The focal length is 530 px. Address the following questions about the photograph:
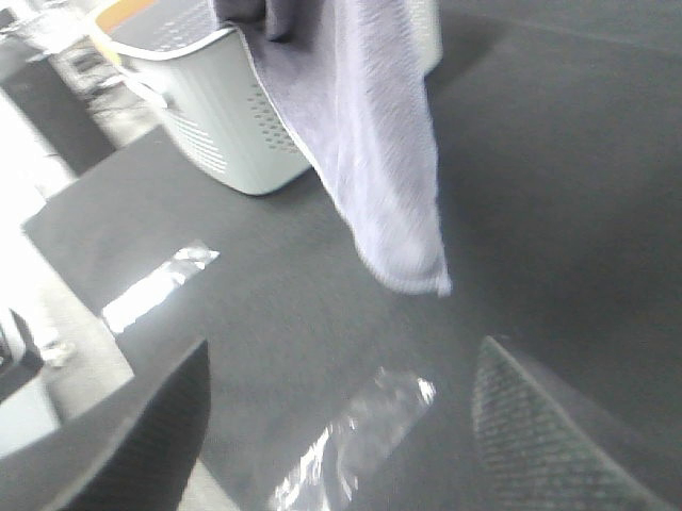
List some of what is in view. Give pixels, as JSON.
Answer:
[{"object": "hanging towel", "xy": [373, 139]}]

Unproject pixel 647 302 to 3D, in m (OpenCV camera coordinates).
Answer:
(0.225, 0.049, 0.395)

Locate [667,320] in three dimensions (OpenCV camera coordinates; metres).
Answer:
(0.231, 0.060, 0.381)

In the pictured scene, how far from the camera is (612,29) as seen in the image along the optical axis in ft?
2.093

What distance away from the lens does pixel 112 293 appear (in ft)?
1.842

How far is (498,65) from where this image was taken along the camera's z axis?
2.140 feet

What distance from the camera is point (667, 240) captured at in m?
0.426

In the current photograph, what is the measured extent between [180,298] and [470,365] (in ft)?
0.947

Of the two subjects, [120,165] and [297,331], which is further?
[120,165]

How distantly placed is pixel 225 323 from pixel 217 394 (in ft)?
0.237

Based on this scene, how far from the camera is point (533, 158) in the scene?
1.737 ft

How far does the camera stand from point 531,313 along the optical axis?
41.4 centimetres

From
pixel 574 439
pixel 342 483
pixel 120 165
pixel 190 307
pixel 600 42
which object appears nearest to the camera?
pixel 574 439

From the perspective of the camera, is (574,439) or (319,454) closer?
(574,439)

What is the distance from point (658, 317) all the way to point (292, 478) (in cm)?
28.4

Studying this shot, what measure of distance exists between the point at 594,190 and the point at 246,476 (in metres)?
0.376

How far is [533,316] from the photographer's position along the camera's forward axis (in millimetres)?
412

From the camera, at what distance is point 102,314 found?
0.543 metres
